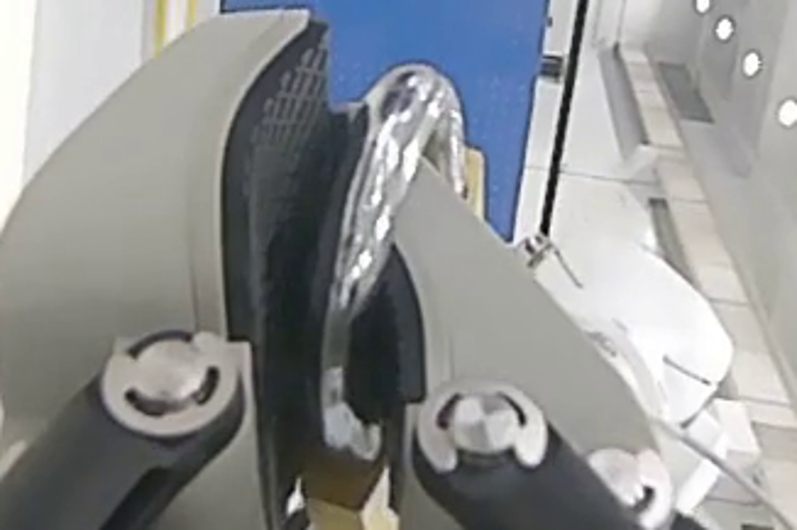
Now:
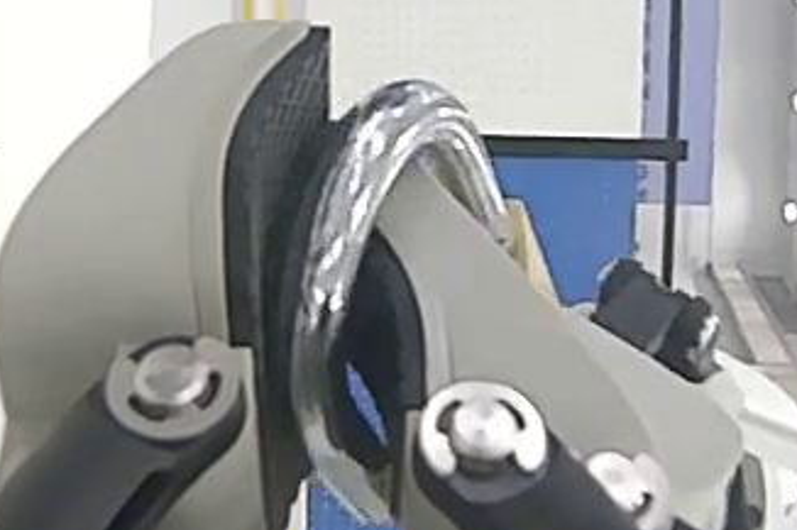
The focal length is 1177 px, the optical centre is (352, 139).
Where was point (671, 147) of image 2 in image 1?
out of view
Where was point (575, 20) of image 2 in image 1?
out of view
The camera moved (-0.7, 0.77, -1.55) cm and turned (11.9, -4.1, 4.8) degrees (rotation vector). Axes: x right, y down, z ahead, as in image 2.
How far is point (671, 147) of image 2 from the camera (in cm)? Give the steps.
In image 1: out of view, so can't triangulate
Estimated depth ≈ 303.3 cm
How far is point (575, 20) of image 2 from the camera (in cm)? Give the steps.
In image 1: out of view, so can't triangulate
Estimated depth ≈ 303.3 cm
